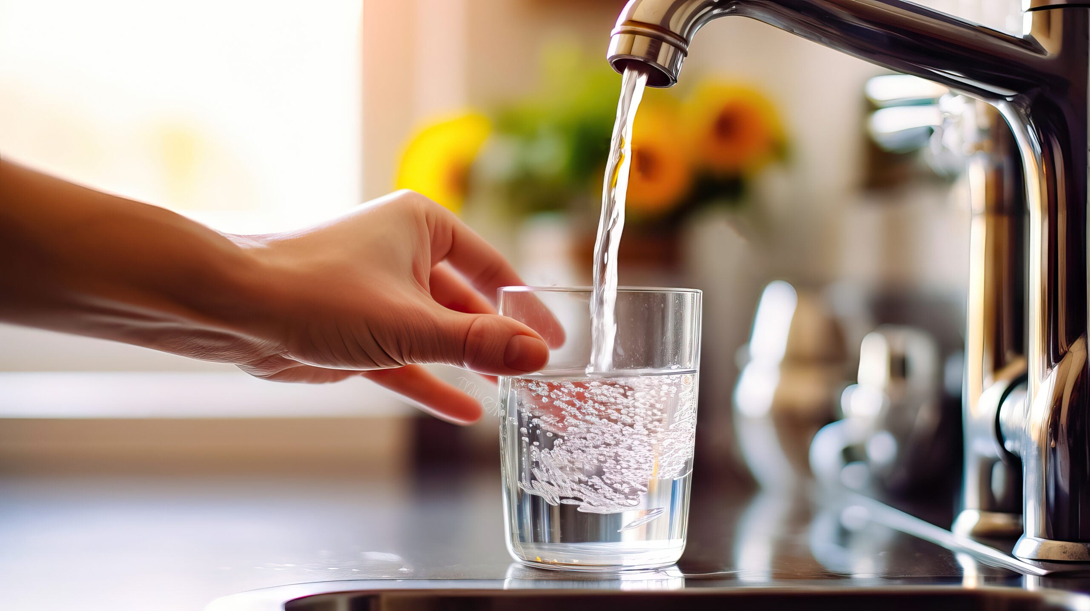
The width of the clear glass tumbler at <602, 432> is 2.8 inches.
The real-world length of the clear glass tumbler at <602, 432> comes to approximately 4.1 inches.
